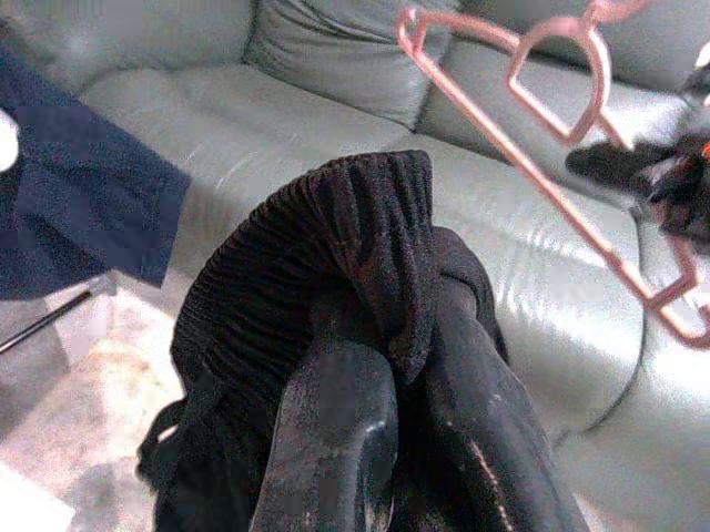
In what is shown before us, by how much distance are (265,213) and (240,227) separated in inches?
0.55

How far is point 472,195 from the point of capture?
33.57 inches

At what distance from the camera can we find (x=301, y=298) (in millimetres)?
98

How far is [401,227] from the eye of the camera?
0.232ft

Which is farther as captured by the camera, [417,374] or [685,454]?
[685,454]

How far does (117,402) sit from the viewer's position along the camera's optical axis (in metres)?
0.88

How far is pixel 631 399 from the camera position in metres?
0.60

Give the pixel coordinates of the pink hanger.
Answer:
(554,143)

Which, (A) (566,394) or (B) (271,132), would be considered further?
(B) (271,132)

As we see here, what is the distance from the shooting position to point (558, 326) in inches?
24.74

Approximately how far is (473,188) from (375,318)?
0.84 meters

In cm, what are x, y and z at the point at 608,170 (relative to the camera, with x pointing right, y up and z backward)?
(15.6, 5.9, -27.6)

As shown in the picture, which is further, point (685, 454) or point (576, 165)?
point (685, 454)

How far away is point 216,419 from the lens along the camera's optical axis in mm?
117

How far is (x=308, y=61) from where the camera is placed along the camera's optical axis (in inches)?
40.78

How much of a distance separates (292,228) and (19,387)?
1054 mm

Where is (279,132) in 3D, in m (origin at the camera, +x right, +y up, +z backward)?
(-0.158, 0.268, -0.905)

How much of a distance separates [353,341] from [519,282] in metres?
0.66
